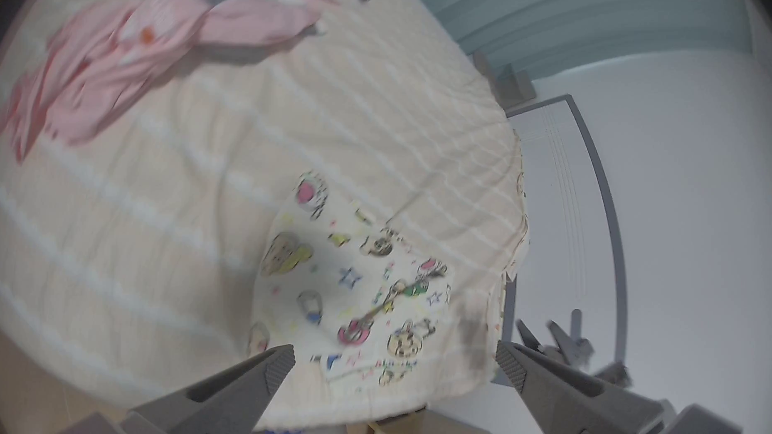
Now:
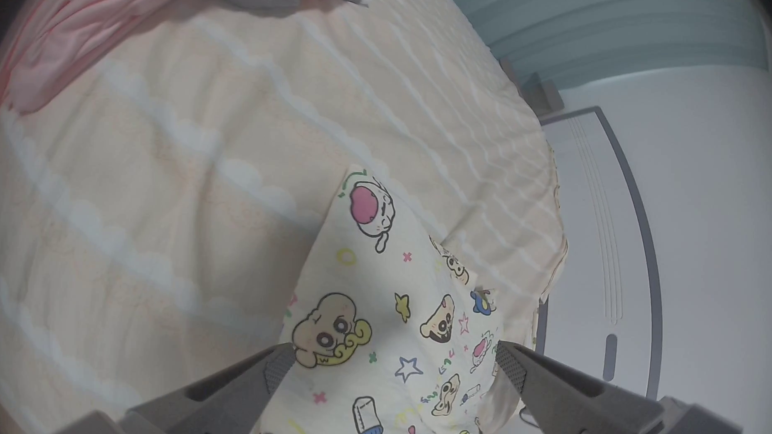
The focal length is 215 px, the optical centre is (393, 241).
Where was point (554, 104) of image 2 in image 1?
[526, 94]
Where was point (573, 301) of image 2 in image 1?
[540, 278]
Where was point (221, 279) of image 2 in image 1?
[231, 241]
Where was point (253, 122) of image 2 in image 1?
[244, 148]
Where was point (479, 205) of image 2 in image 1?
[426, 192]
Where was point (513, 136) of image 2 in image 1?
[472, 129]
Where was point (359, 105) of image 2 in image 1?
[316, 125]
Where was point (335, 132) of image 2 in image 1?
[298, 148]
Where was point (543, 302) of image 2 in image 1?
[511, 280]
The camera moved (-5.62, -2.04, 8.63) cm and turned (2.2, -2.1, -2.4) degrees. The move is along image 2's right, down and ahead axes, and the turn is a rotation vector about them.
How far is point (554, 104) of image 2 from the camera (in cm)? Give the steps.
Match in image 1: (526, 94)
Lens distortion: too large to triangulate
Estimated depth ≈ 96.6 cm
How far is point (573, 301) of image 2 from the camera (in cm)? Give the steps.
Match in image 1: (540, 278)
Lens distortion: too large to triangulate
Estimated depth ≈ 63.7 cm
